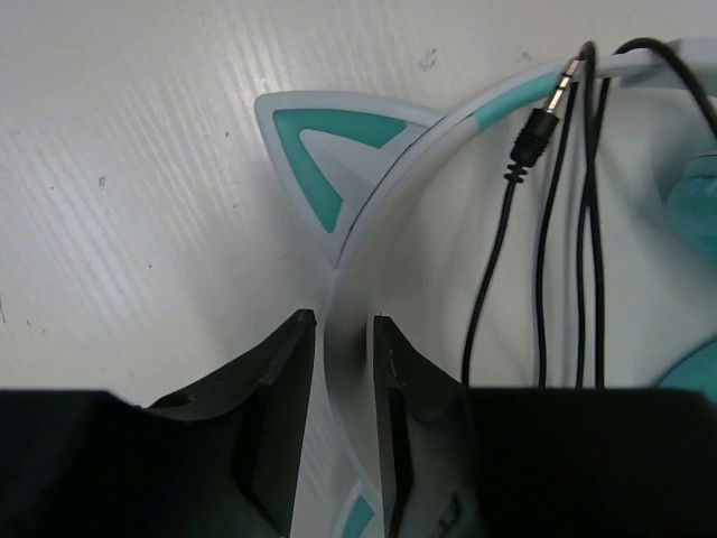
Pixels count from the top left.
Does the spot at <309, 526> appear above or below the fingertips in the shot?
In the shot, the spot at <309, 526> is below the fingertips.
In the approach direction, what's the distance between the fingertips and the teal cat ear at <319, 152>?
The teal cat ear at <319, 152>: 2.0 cm.
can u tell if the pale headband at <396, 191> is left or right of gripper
Right.
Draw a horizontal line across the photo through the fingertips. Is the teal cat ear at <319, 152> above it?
Yes.
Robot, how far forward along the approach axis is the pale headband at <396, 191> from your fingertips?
About 1.3 cm along the axis.
